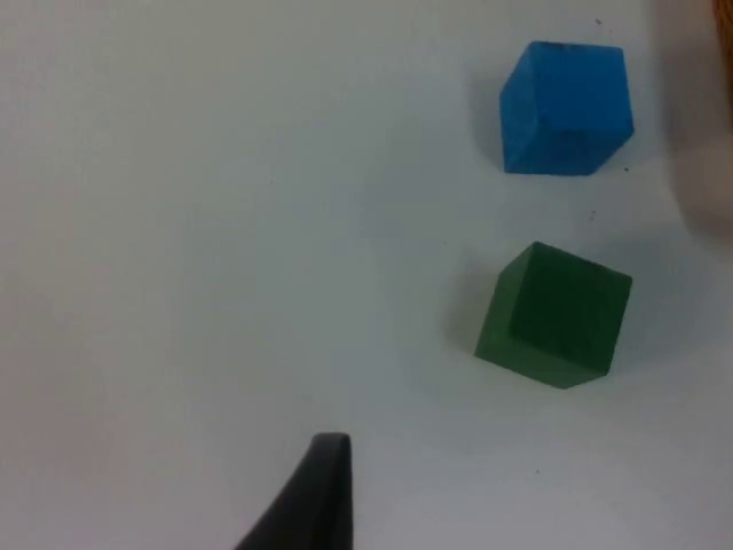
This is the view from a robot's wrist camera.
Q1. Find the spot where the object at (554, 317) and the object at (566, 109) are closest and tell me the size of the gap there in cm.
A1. 5.8cm.

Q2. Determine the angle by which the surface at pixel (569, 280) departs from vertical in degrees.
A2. 87 deg.

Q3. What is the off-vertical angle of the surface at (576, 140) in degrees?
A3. 3 deg.

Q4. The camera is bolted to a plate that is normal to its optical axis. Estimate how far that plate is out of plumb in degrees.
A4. 71 deg.

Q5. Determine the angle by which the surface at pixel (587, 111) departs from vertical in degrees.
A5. 89 deg.

